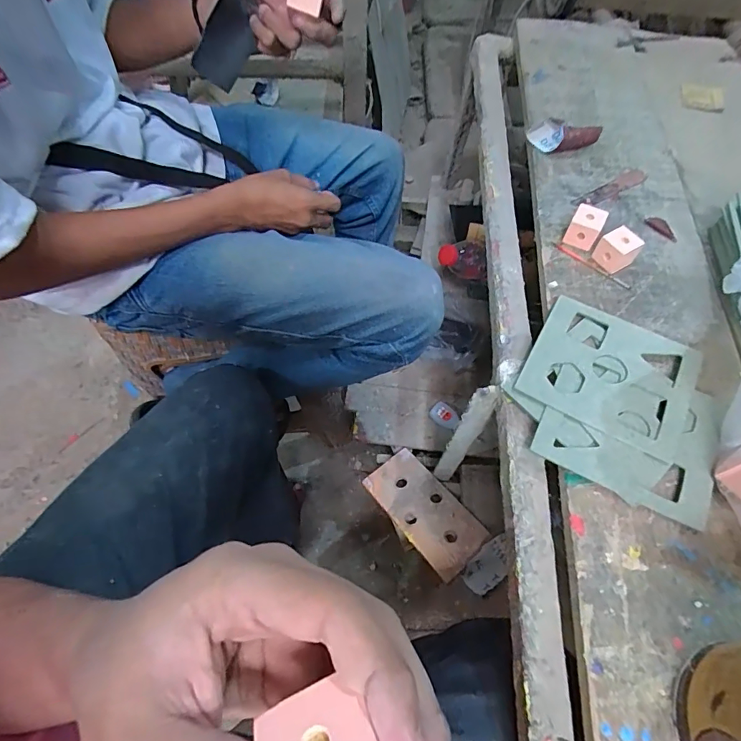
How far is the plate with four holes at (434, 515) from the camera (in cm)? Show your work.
Edges: (383, 464), (469, 560)
Actual size: about 18.8 cm
Size in the image = sqrt((469 - 383)^2 + (560 - 464)^2) = 129 px
Focal length: about 440 px
Distance = focal length * actual size / size in the image = 440 * 18.8 / 129 = 64.1 cm
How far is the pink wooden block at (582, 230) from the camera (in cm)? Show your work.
Edges: (595, 207), (574, 248)
Actual size: about 5.0 cm
Size in the image = sqrt((595 - 574)^2 + (248 - 207)^2) = 46 px
Distance = focal length * actual size / size in the image = 440 * 5.0 / 46 = 47.8 cm
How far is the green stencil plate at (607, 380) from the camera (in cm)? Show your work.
Edges: (535, 342), (687, 414)
Actual size: about 15.2 cm
Size in the image = sqrt((687 - 535)^2 + (414 - 342)^2) = 168 px
Distance = focal length * actual size / size in the image = 440 * 15.2 / 168 = 39.8 cm
